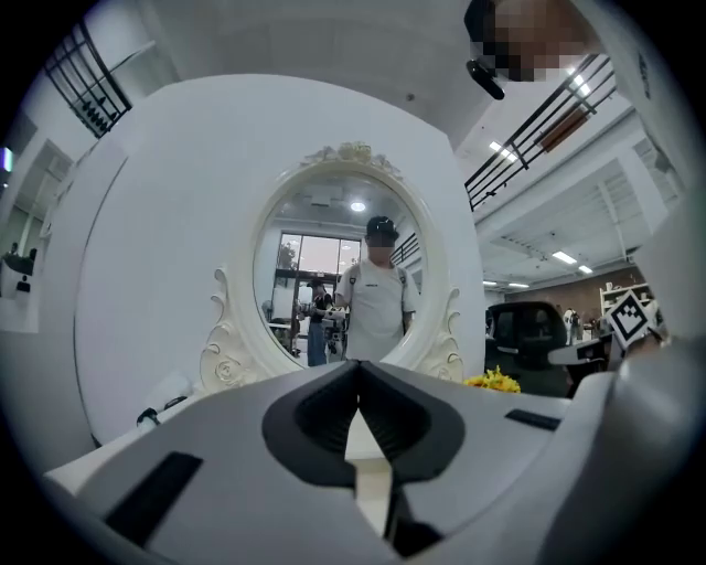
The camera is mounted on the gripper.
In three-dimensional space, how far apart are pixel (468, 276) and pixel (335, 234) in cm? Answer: 43.6 cm.
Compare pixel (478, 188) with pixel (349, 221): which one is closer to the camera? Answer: Pixel (349, 221).
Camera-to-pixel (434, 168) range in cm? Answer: 54.1 cm.
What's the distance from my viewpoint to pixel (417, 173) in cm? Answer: 50.6 cm.
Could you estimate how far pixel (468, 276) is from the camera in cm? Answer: 48.0 cm.
